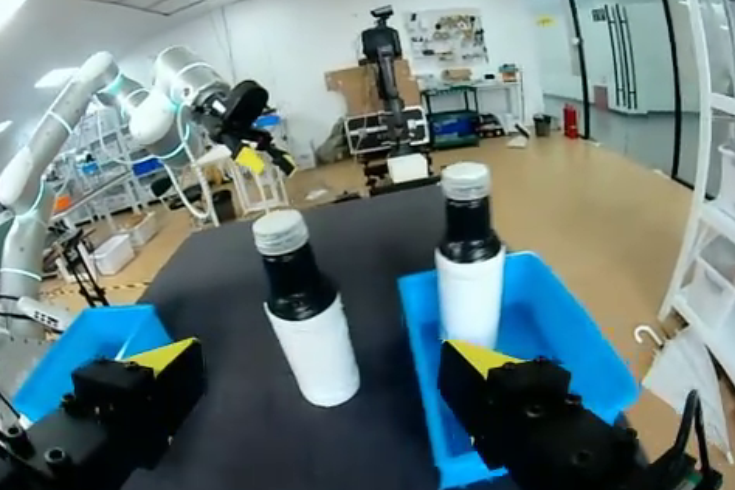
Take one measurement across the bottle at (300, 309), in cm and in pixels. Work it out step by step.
Actual size ~ 6.0 cm
Opposite edges: (271, 323), (338, 293)
Size in the image = sqrt((338 - 271)**2 + (323 - 293)**2) = 73 px
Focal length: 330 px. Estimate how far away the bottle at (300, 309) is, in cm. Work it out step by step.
Depth = focal length * actual size / size in the image = 330 * 6.0 / 73 = 27.1 cm
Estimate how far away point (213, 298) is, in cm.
52.8
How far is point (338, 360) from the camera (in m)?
0.282
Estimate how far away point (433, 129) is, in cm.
378.1
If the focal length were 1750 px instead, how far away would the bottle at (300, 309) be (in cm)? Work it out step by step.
Depth = focal length * actual size / size in the image = 1750 * 6.0 / 73 = 143.8 cm
